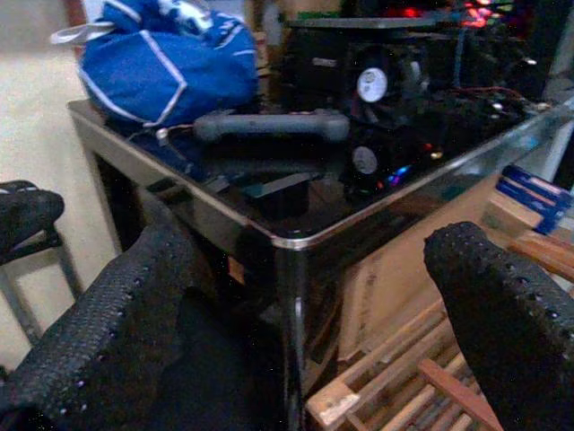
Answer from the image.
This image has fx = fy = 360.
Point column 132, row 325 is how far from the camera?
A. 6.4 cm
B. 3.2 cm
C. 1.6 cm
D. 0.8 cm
A.
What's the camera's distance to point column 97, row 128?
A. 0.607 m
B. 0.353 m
A.
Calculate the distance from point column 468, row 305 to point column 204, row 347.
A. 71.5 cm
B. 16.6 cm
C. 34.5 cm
A.
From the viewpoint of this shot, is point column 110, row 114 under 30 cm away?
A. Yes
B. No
B.
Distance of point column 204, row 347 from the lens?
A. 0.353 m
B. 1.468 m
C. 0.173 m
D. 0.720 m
D.
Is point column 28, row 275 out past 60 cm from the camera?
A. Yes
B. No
A.
